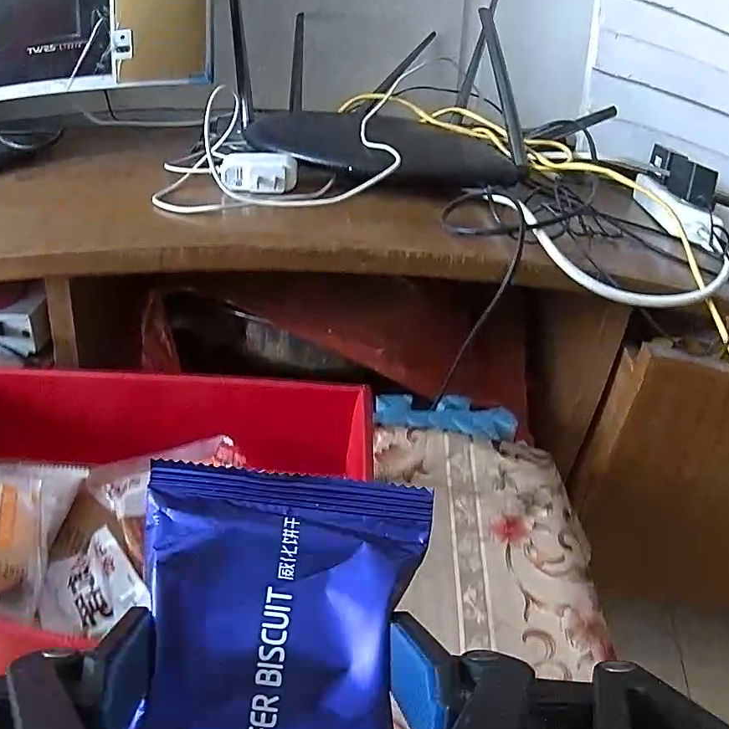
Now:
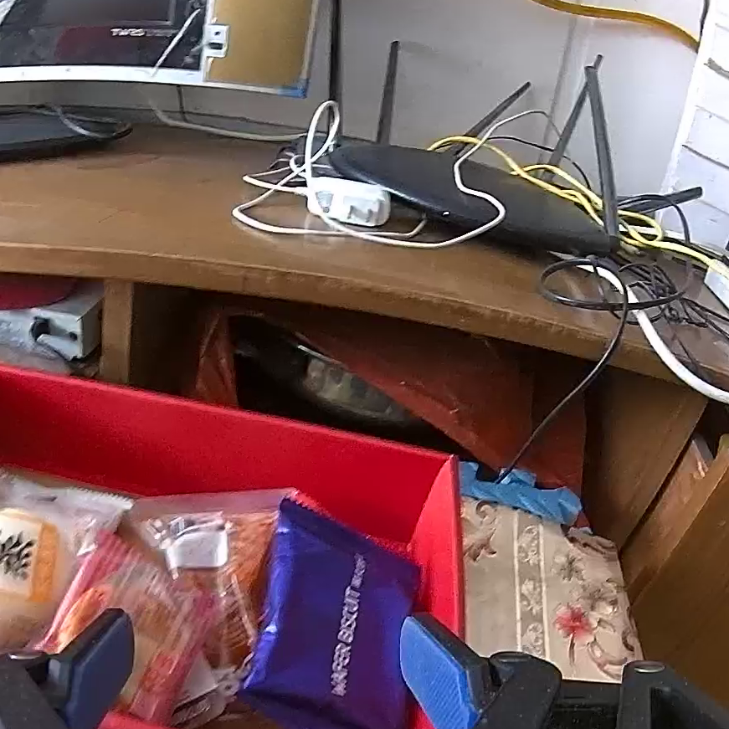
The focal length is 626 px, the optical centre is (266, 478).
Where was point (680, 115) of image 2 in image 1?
[587, 40]
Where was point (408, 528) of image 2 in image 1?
[339, 461]
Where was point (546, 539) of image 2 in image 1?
[477, 455]
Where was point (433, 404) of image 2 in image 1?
[360, 346]
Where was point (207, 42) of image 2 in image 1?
[115, 46]
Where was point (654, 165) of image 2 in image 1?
[568, 91]
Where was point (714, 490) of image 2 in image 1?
[639, 390]
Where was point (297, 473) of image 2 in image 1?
[231, 423]
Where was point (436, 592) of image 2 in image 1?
hidden
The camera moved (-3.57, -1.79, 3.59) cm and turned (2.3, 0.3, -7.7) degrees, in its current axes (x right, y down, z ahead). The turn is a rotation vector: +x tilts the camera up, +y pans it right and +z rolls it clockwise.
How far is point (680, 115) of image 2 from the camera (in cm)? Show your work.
Match in image 1: (587, 40)
Lens distortion: too large to triangulate
Estimated depth ≈ 48.5 cm
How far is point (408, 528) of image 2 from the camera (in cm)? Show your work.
Match in image 1: (339, 461)
Lens distortion: small
With the camera's turn undone = (339, 461) rotated by (-2.3, -0.3, 7.7) degrees = (336, 496)
Parallax in x = 336 − 408 = -72 px
Pixels from centre = 336 − 266 = 70 px
Depth = (focal length × move right − pixels from centre × move ahead) / parallax = (626 × (-3.57) − 70 × 3.59) / (-72) = (-2234.82 − 251.3) / (-72) = -2486.12 / (-72) = 34.5 cm
